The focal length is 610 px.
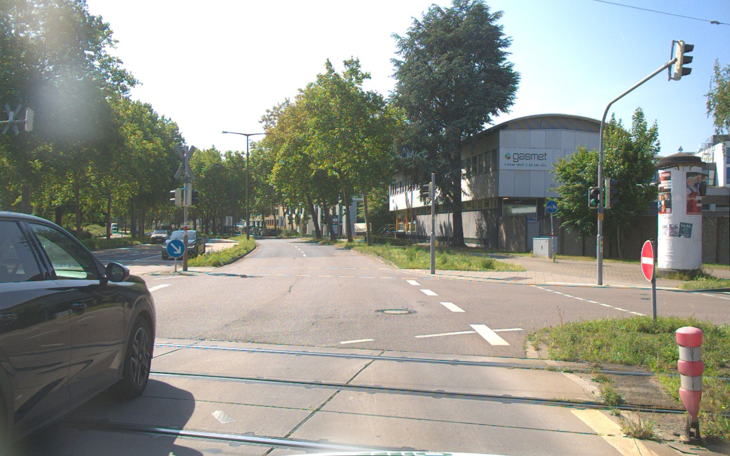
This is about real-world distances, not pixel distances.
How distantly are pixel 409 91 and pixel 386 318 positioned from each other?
37261mm

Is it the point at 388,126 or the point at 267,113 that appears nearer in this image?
the point at 388,126

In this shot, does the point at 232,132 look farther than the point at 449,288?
Yes

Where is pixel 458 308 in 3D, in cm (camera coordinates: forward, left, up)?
(1152, -165, -151)

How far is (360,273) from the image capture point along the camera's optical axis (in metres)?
20.6

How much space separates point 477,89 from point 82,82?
26817 millimetres

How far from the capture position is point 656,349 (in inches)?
301

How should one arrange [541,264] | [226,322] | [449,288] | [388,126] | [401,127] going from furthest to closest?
[401,127]
[388,126]
[541,264]
[449,288]
[226,322]

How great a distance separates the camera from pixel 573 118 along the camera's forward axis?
4610 centimetres

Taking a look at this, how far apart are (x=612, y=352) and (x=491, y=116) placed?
124ft

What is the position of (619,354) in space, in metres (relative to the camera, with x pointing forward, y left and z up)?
(7.52, -3.04, -1.52)

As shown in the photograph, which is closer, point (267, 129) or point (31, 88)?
point (31, 88)

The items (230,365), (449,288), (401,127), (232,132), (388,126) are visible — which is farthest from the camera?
(232,132)

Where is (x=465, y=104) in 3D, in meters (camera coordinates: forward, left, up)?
(44.13, -6.78, 8.20)

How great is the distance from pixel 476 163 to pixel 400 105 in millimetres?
7313

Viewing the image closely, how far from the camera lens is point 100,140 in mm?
41336

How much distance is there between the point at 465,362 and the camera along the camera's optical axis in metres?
7.17

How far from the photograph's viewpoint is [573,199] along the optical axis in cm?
3407

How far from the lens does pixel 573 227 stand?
35502 millimetres

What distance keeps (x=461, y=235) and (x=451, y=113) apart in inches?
356

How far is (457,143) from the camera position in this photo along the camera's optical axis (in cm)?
4387

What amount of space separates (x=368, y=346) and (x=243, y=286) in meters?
8.23

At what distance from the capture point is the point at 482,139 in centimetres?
4862
